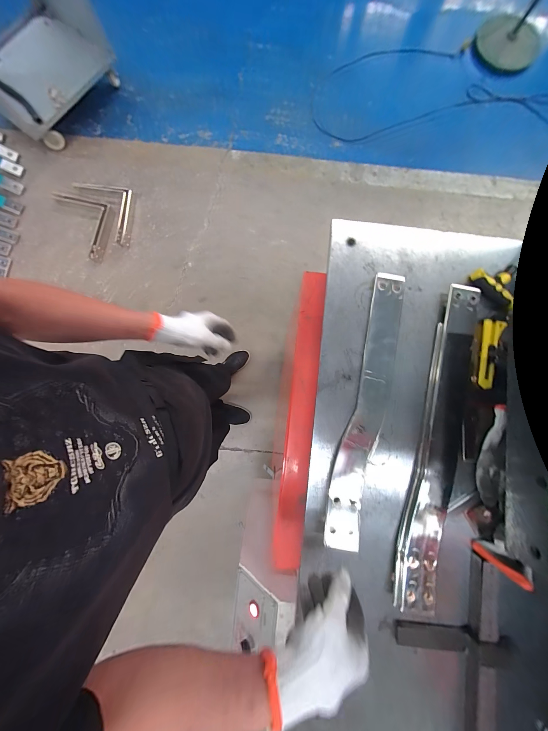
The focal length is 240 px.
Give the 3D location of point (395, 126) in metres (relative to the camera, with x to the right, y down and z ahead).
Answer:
(0.806, -1.593, 1.593)

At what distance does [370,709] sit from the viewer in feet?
1.41

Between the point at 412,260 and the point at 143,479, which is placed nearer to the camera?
the point at 143,479

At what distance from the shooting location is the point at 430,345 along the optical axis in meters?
0.46

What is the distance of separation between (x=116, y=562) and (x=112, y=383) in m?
0.17

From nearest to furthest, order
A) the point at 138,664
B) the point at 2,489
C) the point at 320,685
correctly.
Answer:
the point at 2,489 < the point at 320,685 < the point at 138,664

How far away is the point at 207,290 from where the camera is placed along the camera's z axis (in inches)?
53.08

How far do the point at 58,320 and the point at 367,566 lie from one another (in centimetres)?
65.3

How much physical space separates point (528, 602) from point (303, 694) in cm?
52.1

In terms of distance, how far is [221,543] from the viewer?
136.2 centimetres

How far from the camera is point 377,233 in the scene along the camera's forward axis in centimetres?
48.6

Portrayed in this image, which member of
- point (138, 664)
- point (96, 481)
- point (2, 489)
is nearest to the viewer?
point (2, 489)

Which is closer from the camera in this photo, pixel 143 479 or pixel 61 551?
pixel 61 551

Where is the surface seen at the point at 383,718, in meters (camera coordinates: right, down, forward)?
(0.192, 0.621, 0.420)

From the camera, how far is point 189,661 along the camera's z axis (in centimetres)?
26.6

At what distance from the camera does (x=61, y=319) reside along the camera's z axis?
35.6cm

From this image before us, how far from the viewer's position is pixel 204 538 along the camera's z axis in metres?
1.37

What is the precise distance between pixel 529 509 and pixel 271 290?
1.25 metres

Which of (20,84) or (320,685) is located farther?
(20,84)

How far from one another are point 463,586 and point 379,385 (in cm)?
38.5

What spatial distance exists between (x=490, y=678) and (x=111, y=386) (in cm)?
73.8

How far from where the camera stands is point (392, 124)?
5.223ft

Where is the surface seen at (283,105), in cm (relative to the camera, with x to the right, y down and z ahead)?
(5.8, -165.0, 152.1)
